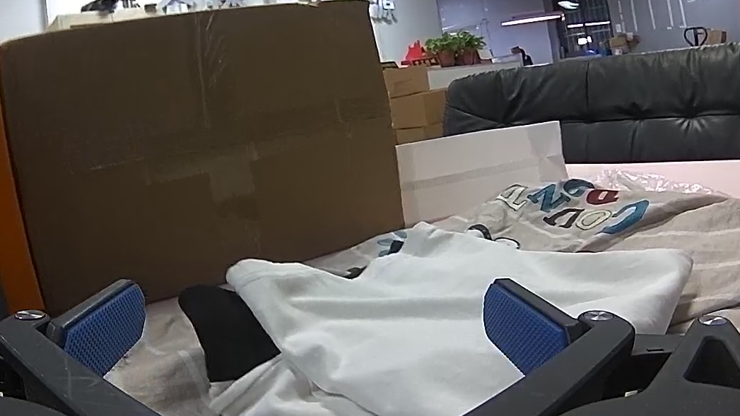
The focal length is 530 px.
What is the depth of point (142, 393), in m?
0.256
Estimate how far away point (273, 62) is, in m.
0.515
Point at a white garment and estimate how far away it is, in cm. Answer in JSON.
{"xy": [393, 342], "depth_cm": 24.6}
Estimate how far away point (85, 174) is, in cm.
43.1
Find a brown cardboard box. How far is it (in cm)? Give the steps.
Position in the image: (185, 145)
Edges: (181, 14), (224, 276)
Apparent size = √((224 - 181)² + (276 - 14)²) = 266 px
Physical size ≈ 25.2 cm
Distance = focal length · physical size / apparent size = 530 · 25.2 / 266 = 50.2 cm
